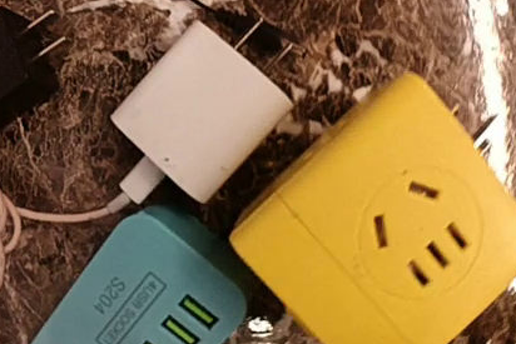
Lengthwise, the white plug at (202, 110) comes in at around 0.059 m.
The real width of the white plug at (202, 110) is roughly 0.040 m.
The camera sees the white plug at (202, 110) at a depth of 0.128 m.
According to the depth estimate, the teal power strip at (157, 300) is 0.129 m from the camera.
